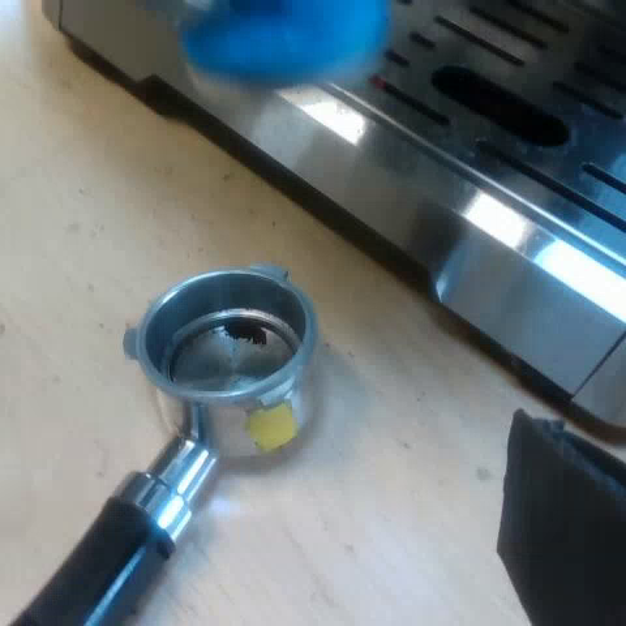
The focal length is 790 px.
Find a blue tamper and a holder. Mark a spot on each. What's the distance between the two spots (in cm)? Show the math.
Blue tamper: pixel (287, 39), depth ~ 17.8 cm
Holder: pixel (228, 346), depth ~ 28.3 cm
Difference across the image ~ 7.2 cm
Depth difference = 28.3 - 17.8 = 10.5 cm
Straight-line distance = sqrt(difference across the image**2 + depth difference**2) = sqrt(7.2**2 + 10.5**2) = 12.7 cm
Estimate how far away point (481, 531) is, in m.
0.253
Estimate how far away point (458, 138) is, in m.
0.281
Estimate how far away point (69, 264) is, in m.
0.317
